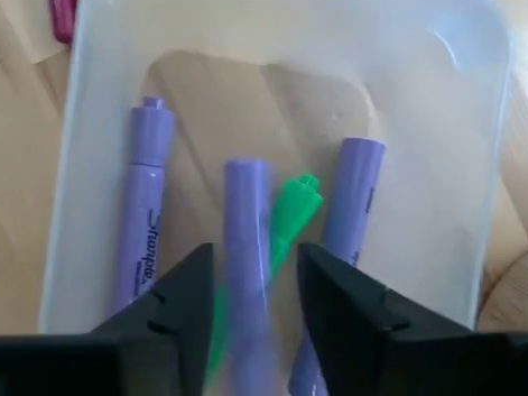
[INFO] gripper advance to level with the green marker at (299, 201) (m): 0.041
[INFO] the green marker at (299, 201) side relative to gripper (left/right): right
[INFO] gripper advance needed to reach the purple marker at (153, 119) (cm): 5.2
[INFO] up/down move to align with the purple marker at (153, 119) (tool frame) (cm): 3.3 up
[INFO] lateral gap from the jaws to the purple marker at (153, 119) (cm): 4.0 to the left
